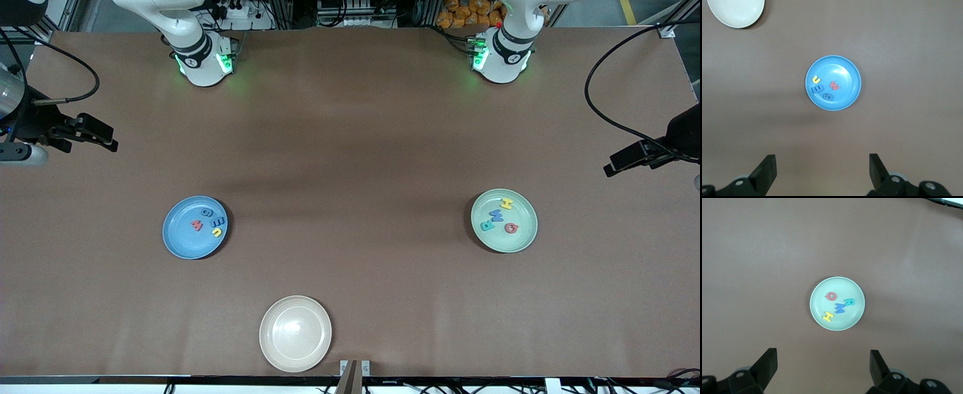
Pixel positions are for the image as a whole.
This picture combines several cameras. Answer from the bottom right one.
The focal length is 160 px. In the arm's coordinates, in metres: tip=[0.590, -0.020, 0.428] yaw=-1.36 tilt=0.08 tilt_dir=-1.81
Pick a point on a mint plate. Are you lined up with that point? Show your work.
Mint plate: pixel (844, 320)
Going straight down, the gripper lands at: (822, 300)
Offset right in the image ≈ 0.084 m
Offset up in the image ≈ -0.081 m
Image right, in the arm's axes = (cos(yaw), sin(yaw)) = (cos(-1.36), sin(-1.36)) = (0.209, -0.978)
Image up, in the arm's axes = (-sin(yaw), cos(yaw)) = (0.978, 0.209)
Move = offset right × image right + offset up × image up = 0.084 × (0.209, -0.978) + (-0.081) × (0.978, 0.209) = (-0.062, -0.099) m
Goal = tip + move = (0.590, -0.020) + (-0.062, -0.099) = (0.528, -0.119) m
Distance to move = √((-0.062)² + (-0.099)²) = 0.117 m
Lined up (within 0.02 m)? 0.117 ≥ 0.02, so no
